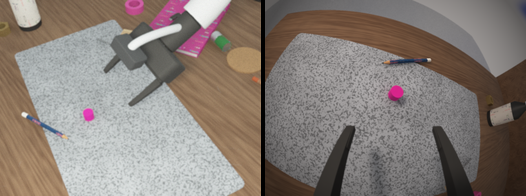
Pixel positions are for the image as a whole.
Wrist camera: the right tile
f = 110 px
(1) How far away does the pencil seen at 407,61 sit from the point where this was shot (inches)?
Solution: 8.5 inches.
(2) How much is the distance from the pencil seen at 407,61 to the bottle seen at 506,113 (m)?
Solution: 0.359 meters.
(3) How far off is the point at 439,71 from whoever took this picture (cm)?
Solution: 25.6 centimeters.
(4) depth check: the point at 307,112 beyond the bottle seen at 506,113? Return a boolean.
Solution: False
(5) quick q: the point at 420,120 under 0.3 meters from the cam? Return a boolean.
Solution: True
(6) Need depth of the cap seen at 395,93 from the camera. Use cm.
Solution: 16.9 centimeters.
